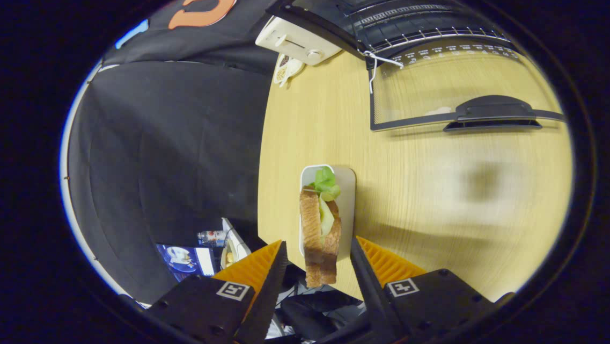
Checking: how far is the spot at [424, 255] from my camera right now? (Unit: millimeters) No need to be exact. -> Approximately 127 millimeters
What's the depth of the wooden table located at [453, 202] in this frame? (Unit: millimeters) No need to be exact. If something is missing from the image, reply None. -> Approximately 119 millimeters
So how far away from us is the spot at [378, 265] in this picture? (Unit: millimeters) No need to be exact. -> Approximately 88 millimeters
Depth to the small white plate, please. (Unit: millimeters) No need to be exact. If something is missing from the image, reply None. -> Approximately 206 millimeters
